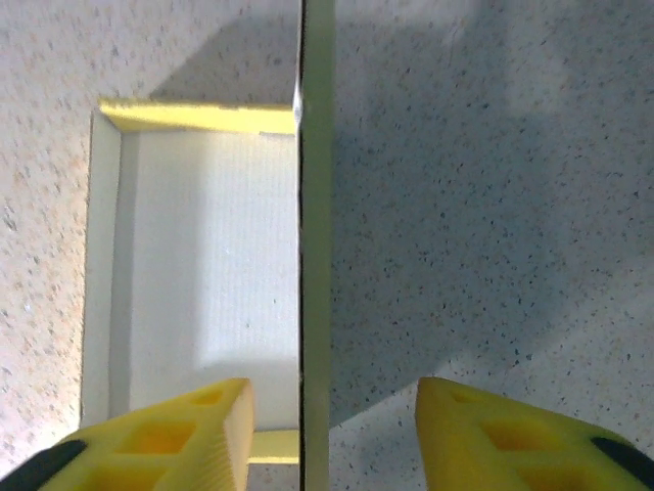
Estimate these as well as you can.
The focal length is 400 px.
the surface at column 462, row 109 ↔ the surface at column 196, row 40 distance (centimeters):
18
the surface at column 237, row 306 ↔ the surface at column 568, row 338 distance (centimeters):
22
the surface at column 244, row 357 ↔ the surface at column 597, row 328 distance (centimeters):
23
the surface at column 597, row 328 camera distance (centimeters):
27
camera-to-surface at column 563, row 70 distance (centimeters):
27
the surface at column 237, row 306 range from camera (centimeters):
25
depth of the surface at column 462, row 109 (centimeters):
27
